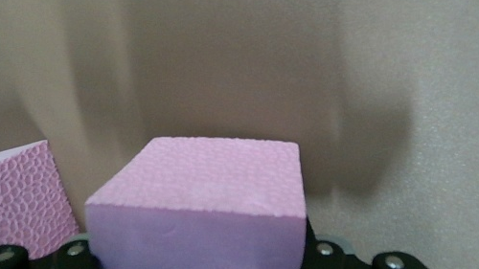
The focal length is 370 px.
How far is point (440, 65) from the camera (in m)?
0.13
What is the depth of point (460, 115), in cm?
13.3
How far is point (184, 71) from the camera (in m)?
0.16
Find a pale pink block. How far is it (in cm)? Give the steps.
Position in the image: (196, 227)
Opposite edges: (87, 224), (305, 224)
Size in the image = 305 - 87 = 218 px
Physical size ≈ 5.9 cm
Depth = focal length * physical size / size in the image = 370 * 5.9 / 218 = 10.0 cm
